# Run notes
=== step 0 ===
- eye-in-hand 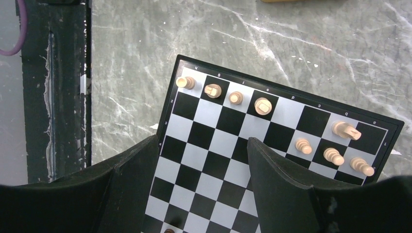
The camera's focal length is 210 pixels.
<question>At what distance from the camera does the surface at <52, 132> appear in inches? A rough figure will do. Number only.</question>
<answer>14</answer>
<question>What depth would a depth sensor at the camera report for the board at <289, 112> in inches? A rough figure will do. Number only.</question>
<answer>10</answer>
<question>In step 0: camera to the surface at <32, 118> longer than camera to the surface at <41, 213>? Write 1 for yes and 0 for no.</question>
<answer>1</answer>
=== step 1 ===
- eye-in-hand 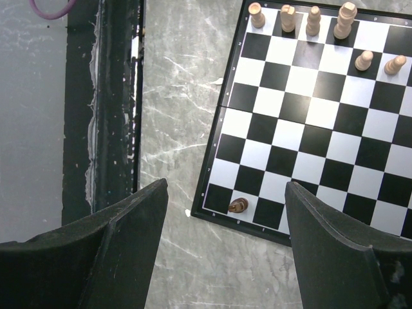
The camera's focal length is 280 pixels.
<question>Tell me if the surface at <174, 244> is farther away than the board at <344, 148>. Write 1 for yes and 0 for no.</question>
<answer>1</answer>
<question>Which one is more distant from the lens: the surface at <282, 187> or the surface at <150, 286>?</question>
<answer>surface at <150, 286></answer>
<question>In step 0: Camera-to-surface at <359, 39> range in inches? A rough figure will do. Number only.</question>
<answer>10</answer>
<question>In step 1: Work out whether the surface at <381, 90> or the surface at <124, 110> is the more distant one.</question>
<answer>surface at <124, 110></answer>
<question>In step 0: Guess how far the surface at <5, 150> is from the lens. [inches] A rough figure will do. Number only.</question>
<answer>15</answer>
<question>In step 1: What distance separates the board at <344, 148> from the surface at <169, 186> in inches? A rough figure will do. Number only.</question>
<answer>9</answer>
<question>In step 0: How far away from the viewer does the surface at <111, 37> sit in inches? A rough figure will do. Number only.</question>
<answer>12</answer>
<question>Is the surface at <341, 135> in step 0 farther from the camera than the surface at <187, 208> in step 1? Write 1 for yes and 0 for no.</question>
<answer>0</answer>
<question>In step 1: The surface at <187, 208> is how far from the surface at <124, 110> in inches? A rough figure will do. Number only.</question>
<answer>6</answer>
